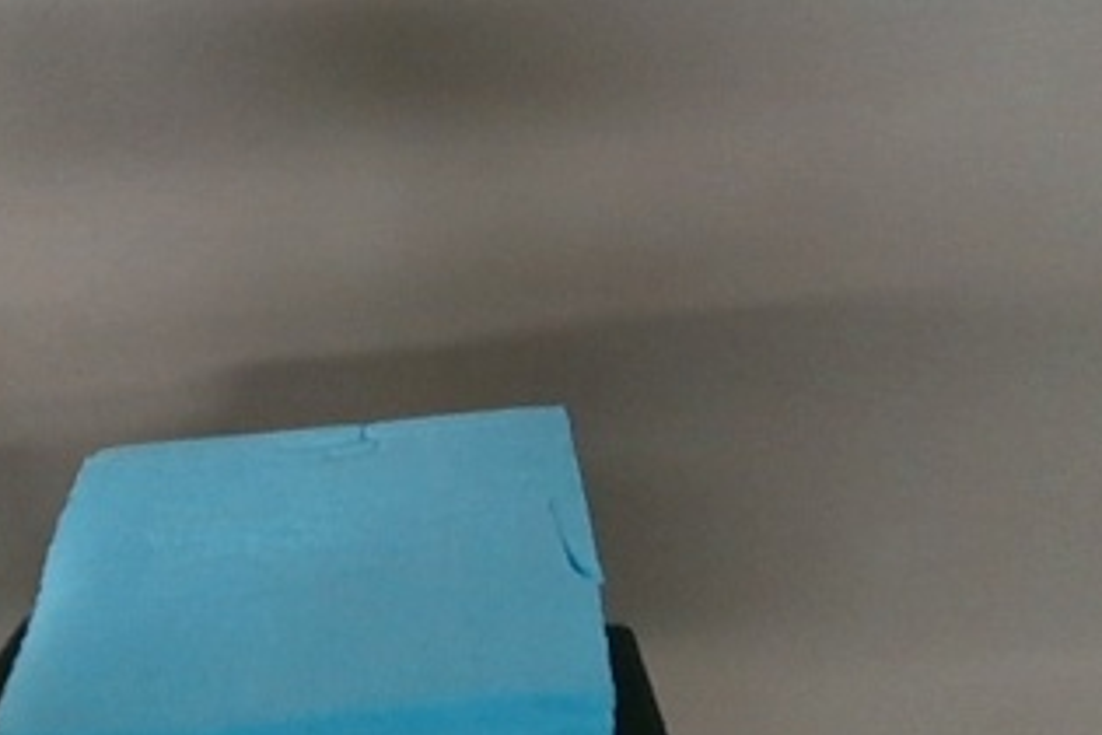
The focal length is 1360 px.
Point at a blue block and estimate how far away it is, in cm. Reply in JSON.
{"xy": [309, 712], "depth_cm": 12.3}
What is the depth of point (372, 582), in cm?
14.0
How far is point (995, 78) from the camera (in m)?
0.21
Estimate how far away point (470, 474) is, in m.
0.16
